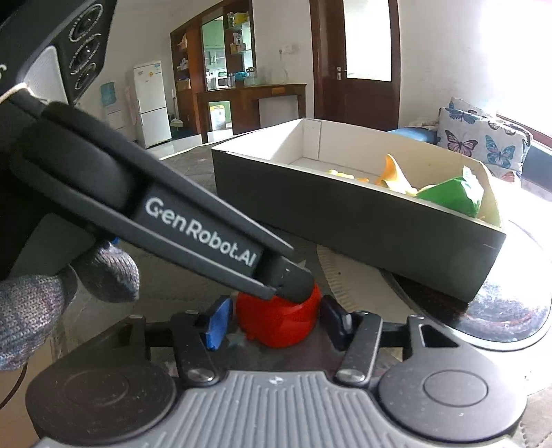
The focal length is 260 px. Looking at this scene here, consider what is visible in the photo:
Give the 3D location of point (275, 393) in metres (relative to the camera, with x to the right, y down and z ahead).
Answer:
(-0.001, 0.035, 0.052)

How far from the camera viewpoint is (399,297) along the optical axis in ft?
0.574

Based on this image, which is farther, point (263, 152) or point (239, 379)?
point (263, 152)

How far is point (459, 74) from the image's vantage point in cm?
139.3

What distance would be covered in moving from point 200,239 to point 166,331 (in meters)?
0.039

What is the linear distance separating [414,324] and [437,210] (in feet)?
0.313

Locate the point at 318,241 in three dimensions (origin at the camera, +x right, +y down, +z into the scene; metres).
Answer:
(0.035, 0.000, 0.227)

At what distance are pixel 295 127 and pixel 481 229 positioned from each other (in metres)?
0.302

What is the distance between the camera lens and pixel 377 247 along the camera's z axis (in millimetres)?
191

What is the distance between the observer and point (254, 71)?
131.37 inches

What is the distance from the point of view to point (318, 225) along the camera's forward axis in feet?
0.710

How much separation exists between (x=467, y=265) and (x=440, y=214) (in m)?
0.047

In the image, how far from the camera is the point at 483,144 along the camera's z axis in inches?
44.37

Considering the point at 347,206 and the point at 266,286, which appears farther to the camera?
the point at 347,206

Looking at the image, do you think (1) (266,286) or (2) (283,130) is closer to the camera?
(1) (266,286)

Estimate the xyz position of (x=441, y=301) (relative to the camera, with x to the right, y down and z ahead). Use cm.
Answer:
(12.5, 4.6, 16.6)

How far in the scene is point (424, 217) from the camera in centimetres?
15.1

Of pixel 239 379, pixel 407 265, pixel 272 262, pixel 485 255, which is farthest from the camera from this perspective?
pixel 407 265

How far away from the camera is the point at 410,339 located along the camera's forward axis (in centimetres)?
7.0

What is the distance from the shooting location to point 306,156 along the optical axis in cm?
39.7

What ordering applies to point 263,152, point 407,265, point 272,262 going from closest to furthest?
point 272,262 < point 407,265 < point 263,152

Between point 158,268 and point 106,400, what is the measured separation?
0.183 meters
